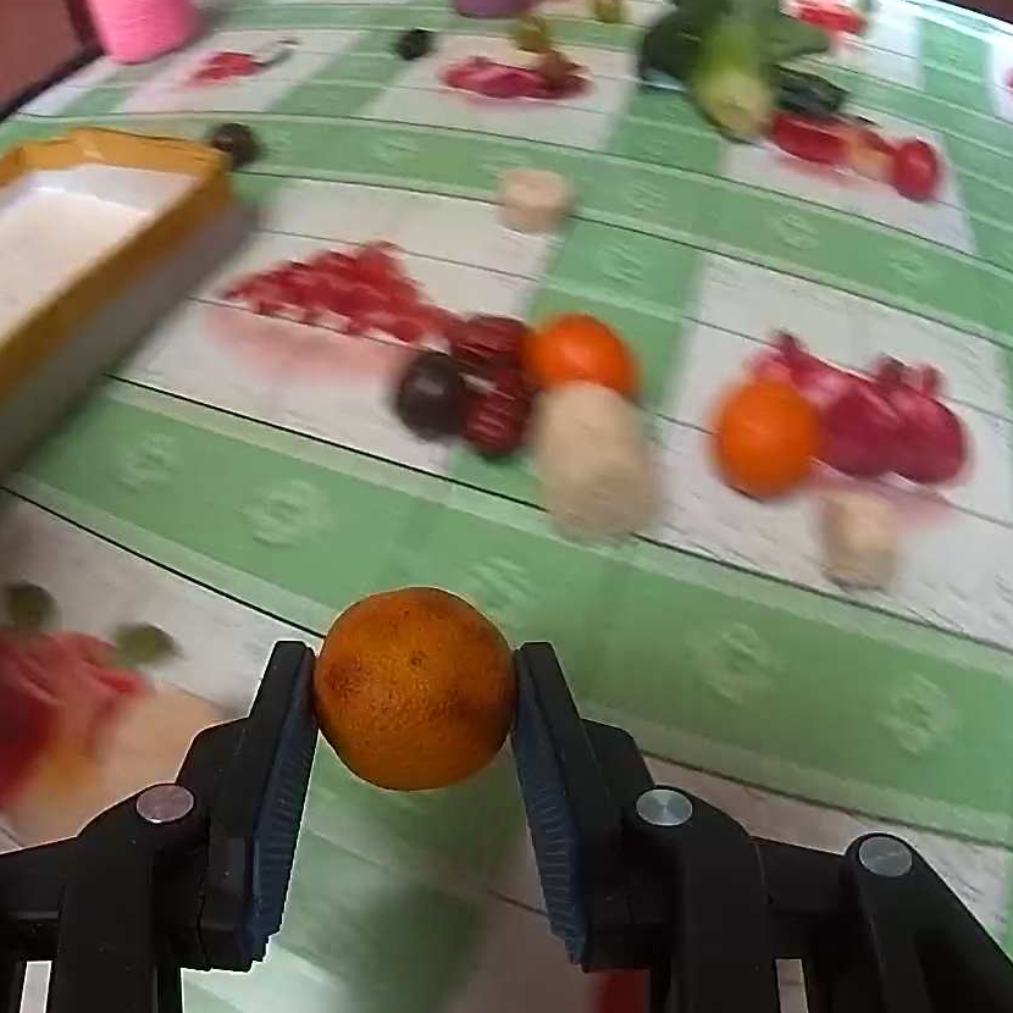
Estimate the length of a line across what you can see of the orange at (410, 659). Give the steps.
True size ~ 3.2 cm
Endpoints: (402, 588), (427, 789)
Size in pixels = sqrt((427 - 402)**2 + (789 - 588)**2) = 203 px
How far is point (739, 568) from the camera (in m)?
0.196
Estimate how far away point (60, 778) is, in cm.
17.9
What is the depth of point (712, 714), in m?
0.172
